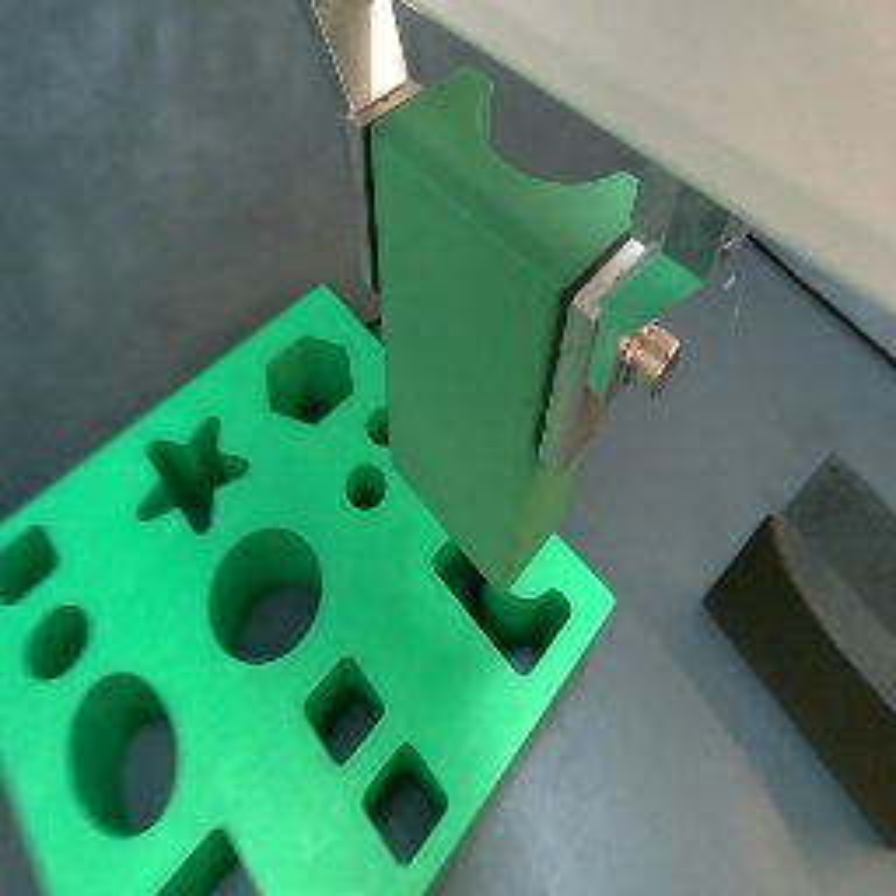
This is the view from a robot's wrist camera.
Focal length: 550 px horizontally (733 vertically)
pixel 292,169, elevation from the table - 0.076 m
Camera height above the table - 0.285 m
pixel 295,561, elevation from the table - 0.027 m
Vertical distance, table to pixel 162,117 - 0.111 m
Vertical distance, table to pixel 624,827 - 0.000 m
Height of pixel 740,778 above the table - 0.000 m
